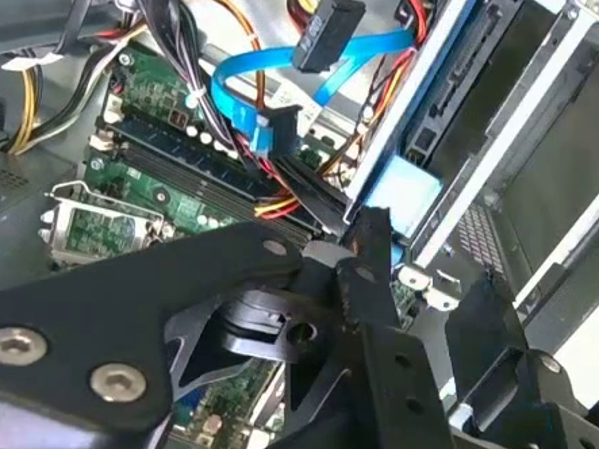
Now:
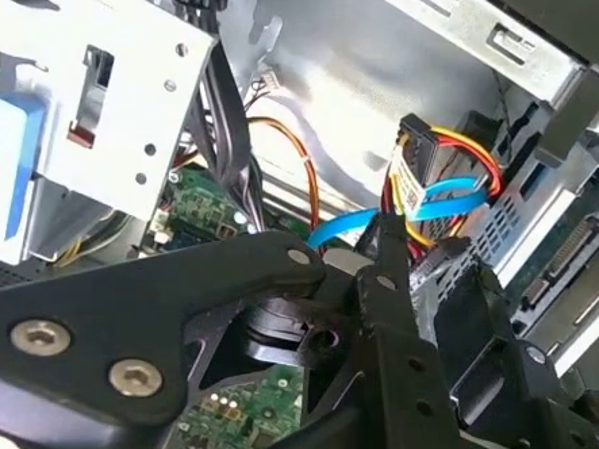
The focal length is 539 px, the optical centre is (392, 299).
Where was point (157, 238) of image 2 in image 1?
[107, 118]
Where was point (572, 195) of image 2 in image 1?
out of view
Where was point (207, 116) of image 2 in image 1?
out of view
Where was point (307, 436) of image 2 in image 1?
on the gripper
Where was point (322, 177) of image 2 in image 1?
hidden
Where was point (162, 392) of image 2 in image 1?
on the gripper
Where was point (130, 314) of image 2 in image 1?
on the gripper
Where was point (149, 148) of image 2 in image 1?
out of view
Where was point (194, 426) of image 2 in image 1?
hidden
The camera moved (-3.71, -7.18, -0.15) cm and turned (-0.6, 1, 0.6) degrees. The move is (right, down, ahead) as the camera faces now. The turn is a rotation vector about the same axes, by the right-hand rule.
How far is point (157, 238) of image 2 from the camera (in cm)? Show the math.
In image 1: (107, 118)
Lens distortion: small
Without the rotation = (107, 118) rotated by (0.6, -1, -0.6) degrees = (92, 113)
Shift in y = 113 − 238 = -125 px
Pixels from centre = 113 − 299 = -186 px
Depth = (focal length × move down − pixels from centre × move ahead) ÷ shift = (539 × (-7.18) − (-186) × (-0.15)) ÷ (-125) = (-3870.02 − 27.9) ÷ (-125) = -3897.92 ÷ (-125) = 31.2 cm
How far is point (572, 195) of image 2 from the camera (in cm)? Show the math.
In image 1: out of view, so can't triangulate
Depth by eye ≈ 17.5 cm
